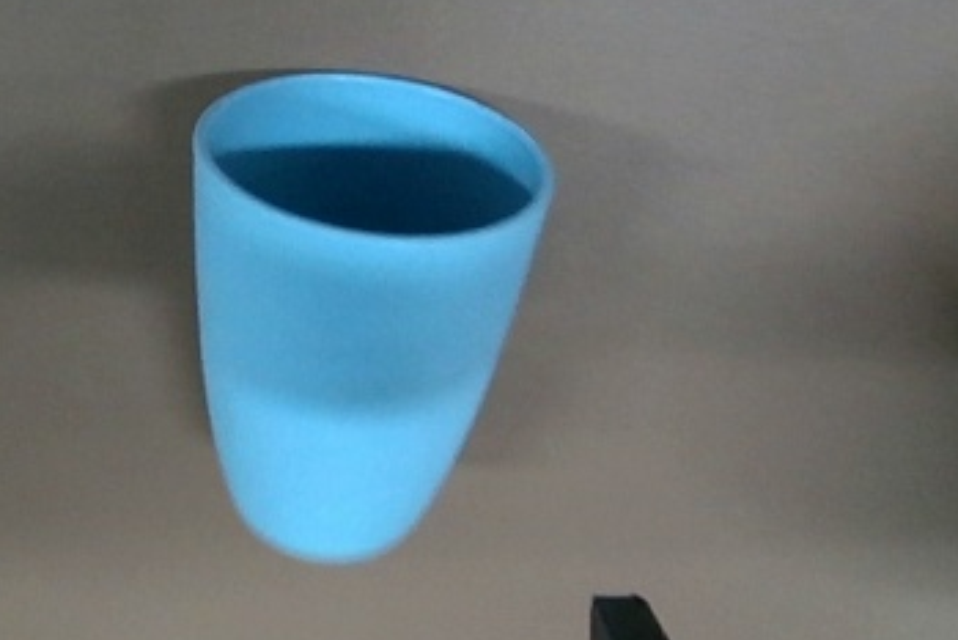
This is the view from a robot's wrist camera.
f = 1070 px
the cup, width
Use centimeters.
7.0 centimeters
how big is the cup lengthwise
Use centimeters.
11.6 centimeters
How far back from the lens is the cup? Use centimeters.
26.9 centimeters
